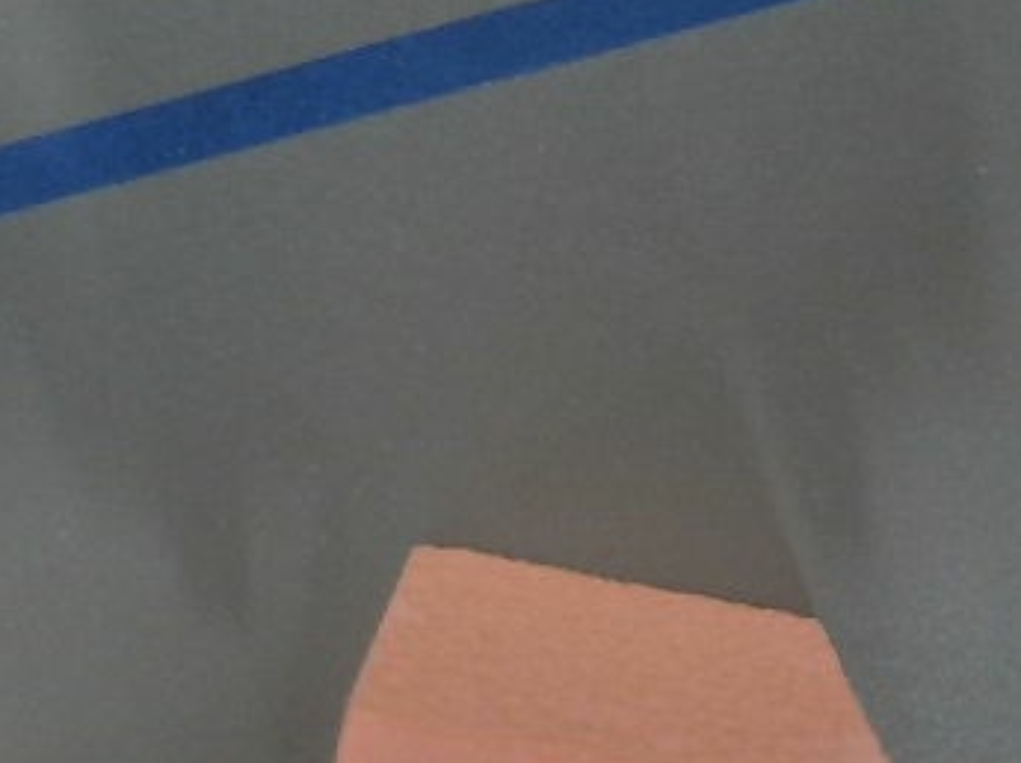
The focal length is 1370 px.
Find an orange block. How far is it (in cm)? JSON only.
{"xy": [605, 755], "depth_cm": 14.1}
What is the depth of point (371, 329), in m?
0.205
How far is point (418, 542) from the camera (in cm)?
20.6
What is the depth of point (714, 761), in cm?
14.3
